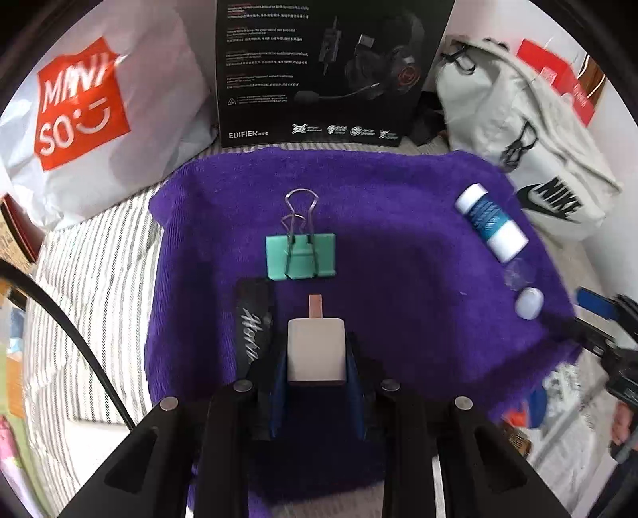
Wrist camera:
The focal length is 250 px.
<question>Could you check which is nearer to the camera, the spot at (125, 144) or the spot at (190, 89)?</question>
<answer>spot at (125, 144)</answer>
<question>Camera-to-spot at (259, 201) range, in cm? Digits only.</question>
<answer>17.2</answer>
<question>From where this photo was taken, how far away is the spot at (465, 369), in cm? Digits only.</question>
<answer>13.7</answer>
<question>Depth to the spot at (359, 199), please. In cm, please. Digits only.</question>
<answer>19.3</answer>
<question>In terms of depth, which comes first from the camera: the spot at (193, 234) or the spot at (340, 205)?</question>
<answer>spot at (193, 234)</answer>
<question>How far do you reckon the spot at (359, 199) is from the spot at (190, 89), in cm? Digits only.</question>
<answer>17.7</answer>
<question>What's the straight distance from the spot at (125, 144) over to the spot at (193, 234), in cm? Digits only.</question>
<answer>9.5</answer>
